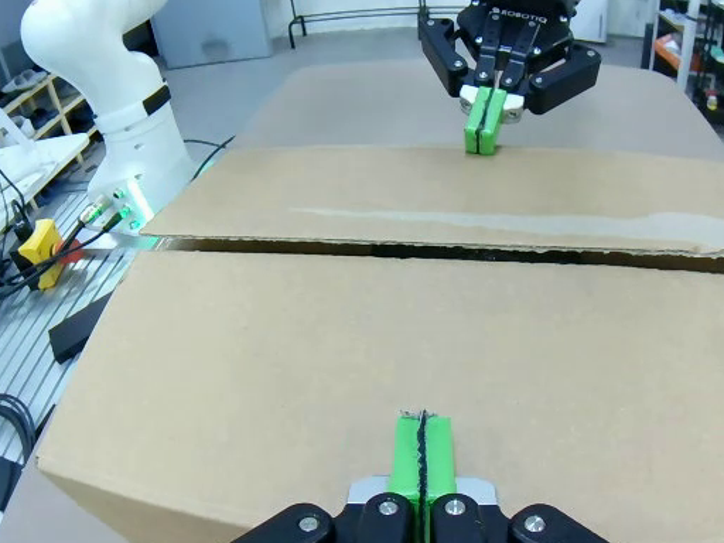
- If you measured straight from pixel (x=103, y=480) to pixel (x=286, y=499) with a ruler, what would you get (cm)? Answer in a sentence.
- Pixel (x=103, y=480) and pixel (x=286, y=499) are 7.5cm apart.
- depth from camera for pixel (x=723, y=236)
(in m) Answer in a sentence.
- From the lens, pixel (x=723, y=236) is about 0.214m away.
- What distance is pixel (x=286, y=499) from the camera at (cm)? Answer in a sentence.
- From the viewpoint of this photo, pixel (x=286, y=499) is 15.4cm away.
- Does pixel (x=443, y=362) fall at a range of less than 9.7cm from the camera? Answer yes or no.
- no
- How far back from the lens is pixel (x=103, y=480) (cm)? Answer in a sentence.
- Pixel (x=103, y=480) is at a depth of 16.6cm.
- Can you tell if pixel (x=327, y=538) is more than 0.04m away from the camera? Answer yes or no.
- yes
